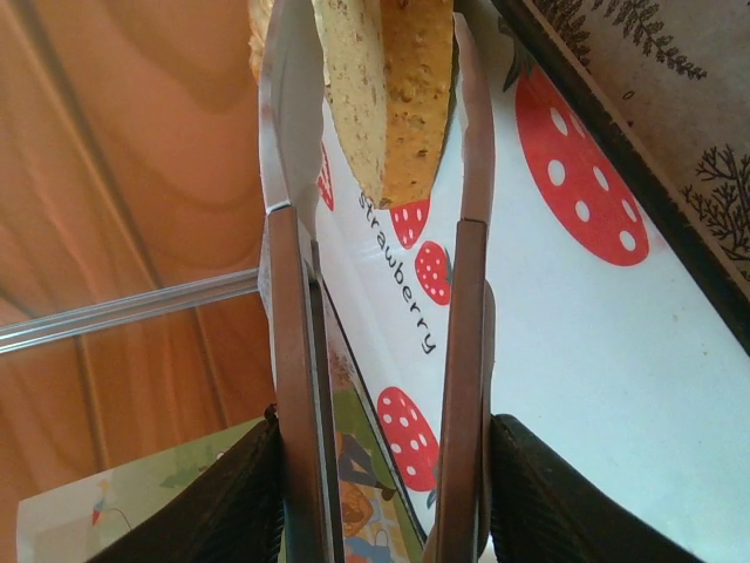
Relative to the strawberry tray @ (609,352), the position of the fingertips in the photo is lower.
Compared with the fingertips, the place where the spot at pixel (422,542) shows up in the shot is lower.
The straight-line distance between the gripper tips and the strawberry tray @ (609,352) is 3.1 in.
